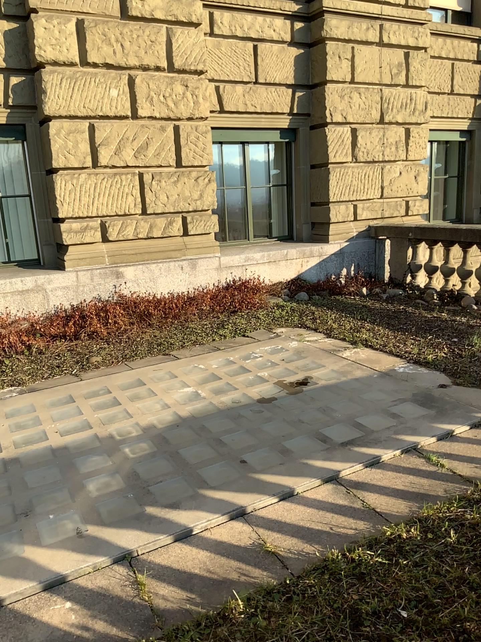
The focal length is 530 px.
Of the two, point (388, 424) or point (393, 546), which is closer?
point (393, 546)

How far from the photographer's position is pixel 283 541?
207 cm

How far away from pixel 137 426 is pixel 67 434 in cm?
40

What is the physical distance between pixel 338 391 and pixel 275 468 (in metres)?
0.97

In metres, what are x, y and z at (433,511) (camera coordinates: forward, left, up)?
(2.16, -0.79, -0.80)

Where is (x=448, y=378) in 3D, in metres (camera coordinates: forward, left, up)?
(3.51, -1.38, -0.43)

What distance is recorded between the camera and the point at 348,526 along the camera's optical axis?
2.13 m

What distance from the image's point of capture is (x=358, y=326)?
479cm

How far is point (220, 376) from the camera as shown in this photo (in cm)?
380

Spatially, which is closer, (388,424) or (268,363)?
(388,424)

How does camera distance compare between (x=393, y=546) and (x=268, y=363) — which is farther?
(x=268, y=363)

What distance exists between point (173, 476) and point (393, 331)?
2717mm

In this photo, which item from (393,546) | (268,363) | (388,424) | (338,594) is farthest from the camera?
(268,363)

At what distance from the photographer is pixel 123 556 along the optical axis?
2.02 meters

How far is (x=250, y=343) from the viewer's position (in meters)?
4.52

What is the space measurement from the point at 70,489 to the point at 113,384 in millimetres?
1394

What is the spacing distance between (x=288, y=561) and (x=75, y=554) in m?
0.81

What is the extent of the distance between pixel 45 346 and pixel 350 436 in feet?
9.99

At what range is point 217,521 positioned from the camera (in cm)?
219

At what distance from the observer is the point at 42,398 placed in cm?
364

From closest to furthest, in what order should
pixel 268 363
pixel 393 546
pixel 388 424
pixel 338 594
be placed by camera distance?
pixel 338 594 < pixel 393 546 < pixel 388 424 < pixel 268 363

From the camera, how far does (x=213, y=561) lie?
1.99m

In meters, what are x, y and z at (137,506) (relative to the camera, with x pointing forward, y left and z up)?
(2.31, 0.44, -0.84)
